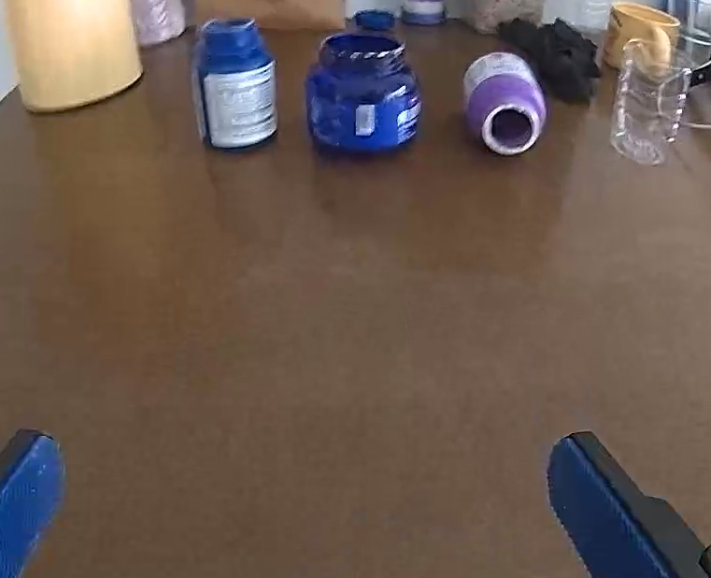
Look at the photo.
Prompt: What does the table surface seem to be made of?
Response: Brown wood or wood-look laminate

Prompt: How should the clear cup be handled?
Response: Grip it gently and steadily, since it could crack or slip if squeezed or knocked.

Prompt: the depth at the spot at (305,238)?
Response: I'd say 35.4 centimeters.

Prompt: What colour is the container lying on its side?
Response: The container lying on its side is purple with a whitish label.

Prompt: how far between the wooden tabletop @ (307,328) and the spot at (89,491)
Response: About 13.6 centimeters apart.

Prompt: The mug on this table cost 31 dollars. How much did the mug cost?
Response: 31 dollars

